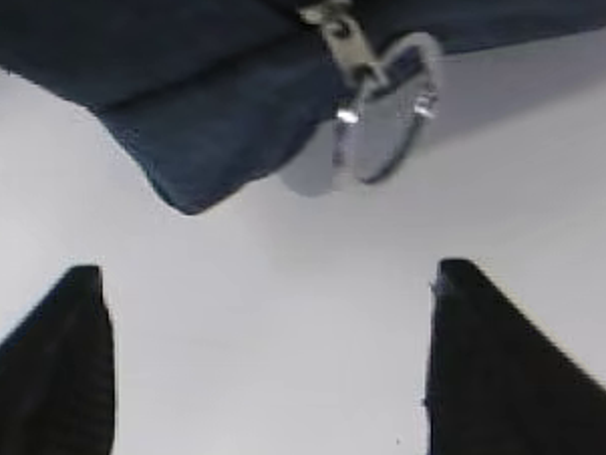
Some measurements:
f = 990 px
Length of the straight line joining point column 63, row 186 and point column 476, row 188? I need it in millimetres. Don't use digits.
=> One hundred eighteen millimetres
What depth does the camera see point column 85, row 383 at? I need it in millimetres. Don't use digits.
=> One hundred four millimetres
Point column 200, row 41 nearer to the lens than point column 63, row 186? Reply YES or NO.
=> YES
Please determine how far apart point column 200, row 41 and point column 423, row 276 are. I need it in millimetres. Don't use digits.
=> One hundred five millimetres
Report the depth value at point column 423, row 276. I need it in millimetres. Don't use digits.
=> Two hundred forty-eight millimetres
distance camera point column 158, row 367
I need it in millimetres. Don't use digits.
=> Two hundred sixty-seven millimetres
